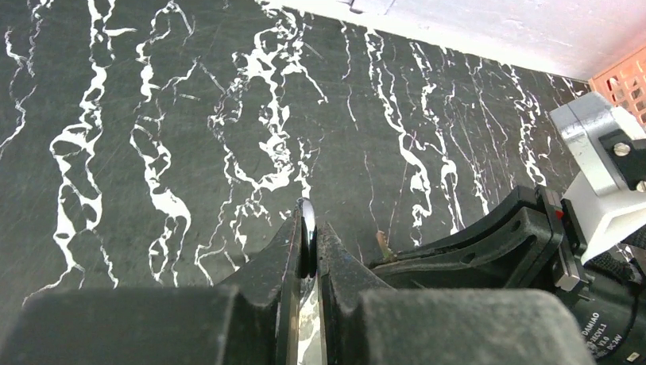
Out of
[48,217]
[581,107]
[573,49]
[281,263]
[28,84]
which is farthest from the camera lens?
[573,49]

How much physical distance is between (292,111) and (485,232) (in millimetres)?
186

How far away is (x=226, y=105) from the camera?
0.287 meters

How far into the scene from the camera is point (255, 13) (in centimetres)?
34.6

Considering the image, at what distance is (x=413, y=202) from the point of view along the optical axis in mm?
315

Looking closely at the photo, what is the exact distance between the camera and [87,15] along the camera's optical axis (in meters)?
0.275

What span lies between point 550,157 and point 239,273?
0.451 meters

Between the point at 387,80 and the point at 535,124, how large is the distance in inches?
8.54

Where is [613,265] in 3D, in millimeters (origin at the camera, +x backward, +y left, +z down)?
(-188, -158, 45)

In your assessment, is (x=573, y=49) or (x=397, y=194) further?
(x=573, y=49)

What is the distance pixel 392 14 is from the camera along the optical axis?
0.413m

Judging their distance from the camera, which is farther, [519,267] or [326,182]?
[326,182]

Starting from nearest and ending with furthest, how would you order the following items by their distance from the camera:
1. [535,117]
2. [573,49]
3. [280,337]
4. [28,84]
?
[280,337] → [28,84] → [535,117] → [573,49]

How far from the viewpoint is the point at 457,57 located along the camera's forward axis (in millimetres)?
443

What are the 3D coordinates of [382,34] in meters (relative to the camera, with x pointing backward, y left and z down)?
(-0.406, -0.070, -0.174)

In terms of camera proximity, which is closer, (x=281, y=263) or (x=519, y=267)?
(x=281, y=263)

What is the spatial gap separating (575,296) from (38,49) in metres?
0.373

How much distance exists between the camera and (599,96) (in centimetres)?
17.4

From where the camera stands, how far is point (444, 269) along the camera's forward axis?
8.30 inches

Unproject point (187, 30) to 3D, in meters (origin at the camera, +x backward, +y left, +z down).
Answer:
(-0.305, 0.122, -0.136)

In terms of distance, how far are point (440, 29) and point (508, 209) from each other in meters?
0.319

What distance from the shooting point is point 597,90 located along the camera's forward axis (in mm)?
534

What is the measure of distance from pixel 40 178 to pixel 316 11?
1.002 feet
